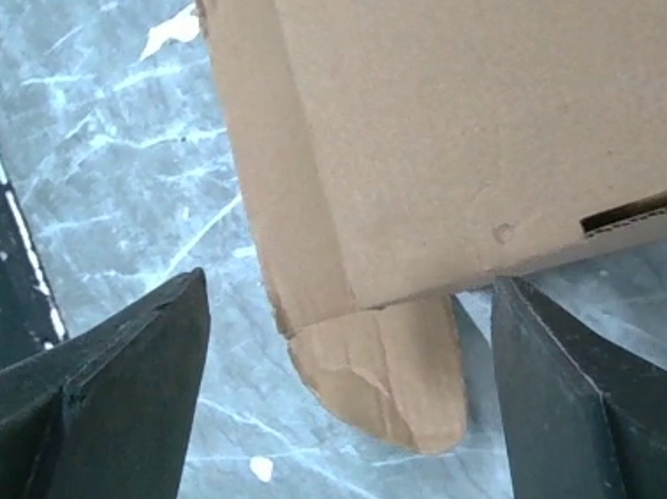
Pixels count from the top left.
distance from camera to the point at (x=657, y=422)? about 3 inches
Quick one: depth of the point at (x=389, y=289)? about 7 inches
Quick one: the point at (x=659, y=480) nearer the lens than the point at (x=227, y=115)? Reply YES or NO. YES
How much distance lies between the point at (x=389, y=289) and the point at (x=115, y=334), point to point? about 3 inches
How much distance separates the camera from the point at (x=92, y=484)? about 4 inches
